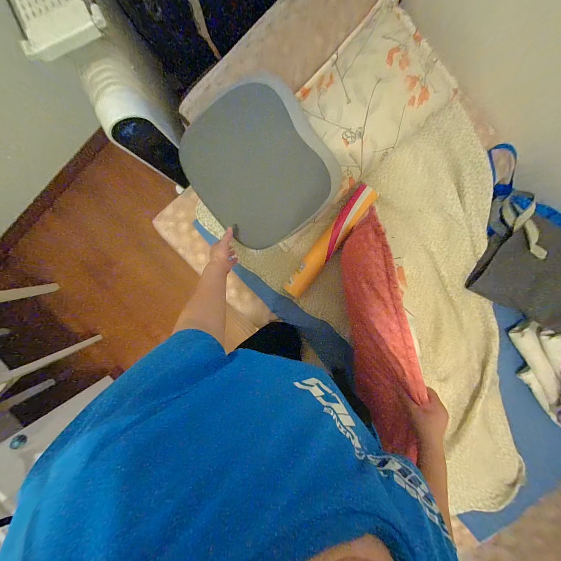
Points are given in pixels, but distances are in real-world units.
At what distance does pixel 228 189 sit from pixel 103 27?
1.235ft

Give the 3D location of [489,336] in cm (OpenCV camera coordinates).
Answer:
(66.4, 17.8, 75.6)

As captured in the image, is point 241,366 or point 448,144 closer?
point 241,366

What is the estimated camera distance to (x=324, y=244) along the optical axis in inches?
28.77

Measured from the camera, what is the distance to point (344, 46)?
26.06 inches

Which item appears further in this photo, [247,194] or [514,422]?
[514,422]

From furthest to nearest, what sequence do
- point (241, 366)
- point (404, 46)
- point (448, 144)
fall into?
point (448, 144) > point (404, 46) > point (241, 366)

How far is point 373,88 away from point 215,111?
1.398ft

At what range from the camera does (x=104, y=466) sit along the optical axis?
176 millimetres

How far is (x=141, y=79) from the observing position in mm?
621

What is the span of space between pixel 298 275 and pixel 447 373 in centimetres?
60.5

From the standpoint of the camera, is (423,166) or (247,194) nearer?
(247,194)

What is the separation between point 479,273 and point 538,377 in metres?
0.390

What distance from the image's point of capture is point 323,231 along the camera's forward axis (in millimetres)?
726

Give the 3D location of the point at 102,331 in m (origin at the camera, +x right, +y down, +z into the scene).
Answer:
(-0.915, 0.262, 1.222)

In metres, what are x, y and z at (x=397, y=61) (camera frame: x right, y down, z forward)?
(0.309, -0.579, 0.629)

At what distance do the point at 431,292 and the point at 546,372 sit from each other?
1.358 feet

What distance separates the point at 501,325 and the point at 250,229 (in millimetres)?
911

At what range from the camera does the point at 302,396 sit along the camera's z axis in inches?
10.46

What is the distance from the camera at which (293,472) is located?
0.748ft

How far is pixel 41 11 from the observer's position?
46.9 cm

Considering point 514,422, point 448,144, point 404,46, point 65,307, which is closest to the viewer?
point 404,46

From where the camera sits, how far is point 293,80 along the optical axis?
26.53 inches
